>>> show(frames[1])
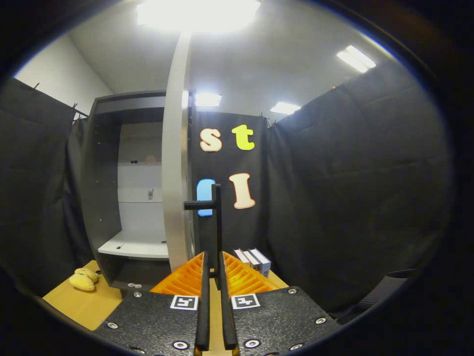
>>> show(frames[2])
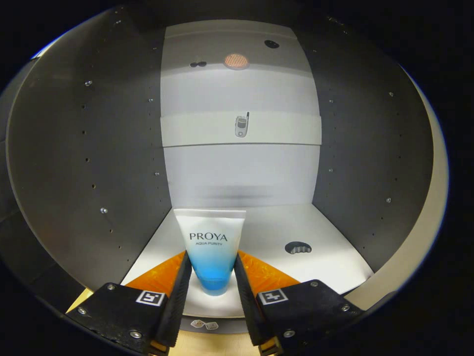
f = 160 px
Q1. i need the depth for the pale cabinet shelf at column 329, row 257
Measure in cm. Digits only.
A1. 18.4

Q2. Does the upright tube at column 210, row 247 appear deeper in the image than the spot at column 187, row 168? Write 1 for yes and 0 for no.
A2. 0

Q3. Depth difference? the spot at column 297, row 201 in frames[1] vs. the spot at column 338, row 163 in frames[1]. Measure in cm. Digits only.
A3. 22.9

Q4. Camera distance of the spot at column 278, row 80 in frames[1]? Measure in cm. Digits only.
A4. 192.6

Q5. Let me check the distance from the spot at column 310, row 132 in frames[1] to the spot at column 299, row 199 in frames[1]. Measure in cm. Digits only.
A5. 52.5

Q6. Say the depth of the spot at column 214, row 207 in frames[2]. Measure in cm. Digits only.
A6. 34.5

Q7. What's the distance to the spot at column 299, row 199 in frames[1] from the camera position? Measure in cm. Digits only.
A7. 103.1

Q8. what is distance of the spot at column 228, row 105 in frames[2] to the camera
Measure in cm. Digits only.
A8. 28.5

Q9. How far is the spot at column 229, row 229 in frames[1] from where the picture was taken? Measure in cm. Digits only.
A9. 104.7

